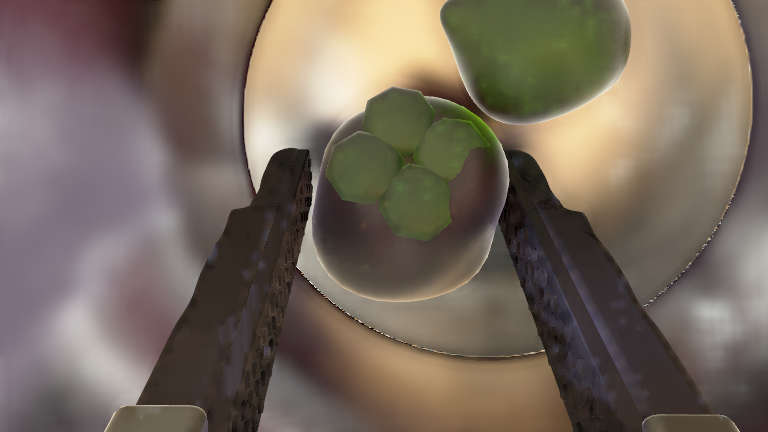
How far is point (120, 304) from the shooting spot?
0.124 m

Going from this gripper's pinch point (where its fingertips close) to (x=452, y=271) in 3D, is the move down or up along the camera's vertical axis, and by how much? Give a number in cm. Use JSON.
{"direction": "down", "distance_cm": 2.6}

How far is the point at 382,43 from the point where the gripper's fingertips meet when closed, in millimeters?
41

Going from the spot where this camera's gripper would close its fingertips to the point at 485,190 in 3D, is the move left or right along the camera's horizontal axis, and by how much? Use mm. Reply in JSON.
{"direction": "right", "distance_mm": 18}

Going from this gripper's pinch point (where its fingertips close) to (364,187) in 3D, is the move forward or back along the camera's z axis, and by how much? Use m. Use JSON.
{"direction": "back", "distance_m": 0.040}

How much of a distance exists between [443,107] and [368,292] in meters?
0.050

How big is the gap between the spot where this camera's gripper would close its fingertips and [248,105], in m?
0.057

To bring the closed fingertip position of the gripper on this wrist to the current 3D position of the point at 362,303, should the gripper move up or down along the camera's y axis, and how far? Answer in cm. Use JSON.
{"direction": "down", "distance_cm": 4.4}

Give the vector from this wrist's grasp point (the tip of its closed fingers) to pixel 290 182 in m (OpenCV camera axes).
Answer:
(-0.030, 0.004, -0.025)

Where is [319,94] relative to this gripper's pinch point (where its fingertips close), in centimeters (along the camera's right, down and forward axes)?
(-2.6, -2.6, 1.0)

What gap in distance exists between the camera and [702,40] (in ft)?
0.511

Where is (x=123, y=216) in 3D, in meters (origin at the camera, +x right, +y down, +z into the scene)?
(-0.060, 0.000, 0.127)

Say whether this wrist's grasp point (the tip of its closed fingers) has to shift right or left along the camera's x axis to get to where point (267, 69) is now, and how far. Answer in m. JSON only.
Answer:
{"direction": "left", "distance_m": 0.043}

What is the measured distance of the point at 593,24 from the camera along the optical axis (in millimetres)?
122

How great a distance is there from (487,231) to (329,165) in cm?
4.2

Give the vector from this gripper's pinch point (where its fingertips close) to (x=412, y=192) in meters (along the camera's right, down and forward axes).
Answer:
(0.001, 0.007, -0.041)

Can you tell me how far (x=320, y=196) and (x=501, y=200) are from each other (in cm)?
4.5

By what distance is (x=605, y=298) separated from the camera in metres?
0.101

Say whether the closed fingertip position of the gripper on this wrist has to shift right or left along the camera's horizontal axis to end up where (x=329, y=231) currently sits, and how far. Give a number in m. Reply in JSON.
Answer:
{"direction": "left", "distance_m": 0.019}

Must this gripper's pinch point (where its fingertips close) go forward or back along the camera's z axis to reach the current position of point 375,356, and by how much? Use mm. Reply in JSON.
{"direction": "forward", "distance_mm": 25}
